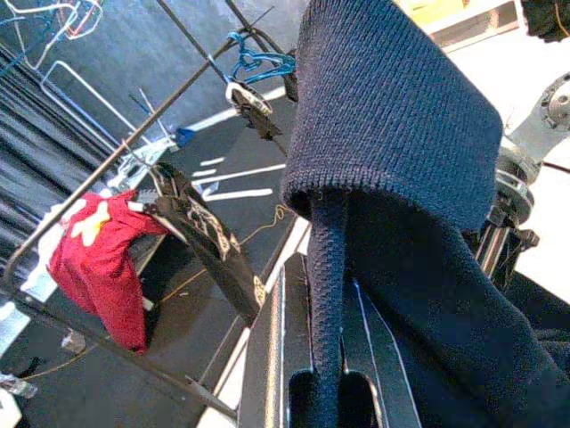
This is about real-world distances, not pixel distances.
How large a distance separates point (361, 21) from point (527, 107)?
30.4 centimetres

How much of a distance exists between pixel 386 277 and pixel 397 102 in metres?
0.044

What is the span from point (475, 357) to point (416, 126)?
0.067m

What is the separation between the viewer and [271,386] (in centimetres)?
6.2

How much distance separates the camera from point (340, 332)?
0.228 ft

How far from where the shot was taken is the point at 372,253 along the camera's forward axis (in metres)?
0.090

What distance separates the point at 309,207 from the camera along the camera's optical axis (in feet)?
0.251

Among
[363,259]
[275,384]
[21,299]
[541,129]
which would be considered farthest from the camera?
[21,299]

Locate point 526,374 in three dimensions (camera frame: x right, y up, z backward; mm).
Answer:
(66, -45, -99)

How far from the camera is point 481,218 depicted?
0.079m

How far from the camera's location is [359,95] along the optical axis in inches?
2.90

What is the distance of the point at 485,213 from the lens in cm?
8.1

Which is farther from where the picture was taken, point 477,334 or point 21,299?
point 21,299

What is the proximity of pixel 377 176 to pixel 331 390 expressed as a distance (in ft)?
0.128

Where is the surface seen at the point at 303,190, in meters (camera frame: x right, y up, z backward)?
(0.003, 0.004, -0.073)

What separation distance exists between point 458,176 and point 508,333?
2.08 inches

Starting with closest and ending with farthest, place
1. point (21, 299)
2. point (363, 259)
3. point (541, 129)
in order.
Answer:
point (363, 259)
point (541, 129)
point (21, 299)

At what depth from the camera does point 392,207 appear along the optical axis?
0.085m

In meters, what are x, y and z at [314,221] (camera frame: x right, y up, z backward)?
(0.006, -0.002, -0.072)

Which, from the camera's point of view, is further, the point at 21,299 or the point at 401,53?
the point at 21,299

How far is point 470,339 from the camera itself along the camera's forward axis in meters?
0.098

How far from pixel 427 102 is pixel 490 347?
0.227ft
